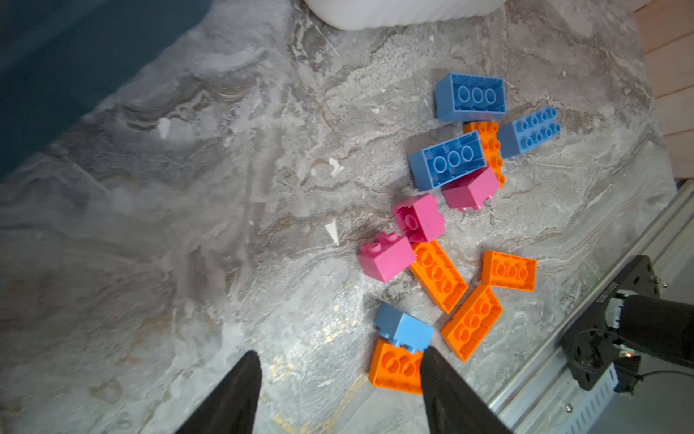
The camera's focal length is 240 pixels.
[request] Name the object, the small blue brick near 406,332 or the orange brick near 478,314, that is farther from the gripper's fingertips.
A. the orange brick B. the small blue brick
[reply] A
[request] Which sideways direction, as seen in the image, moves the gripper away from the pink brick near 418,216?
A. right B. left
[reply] B
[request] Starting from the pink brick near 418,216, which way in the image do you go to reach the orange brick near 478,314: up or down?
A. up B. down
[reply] B
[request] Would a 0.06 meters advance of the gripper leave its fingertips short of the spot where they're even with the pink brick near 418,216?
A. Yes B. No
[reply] A
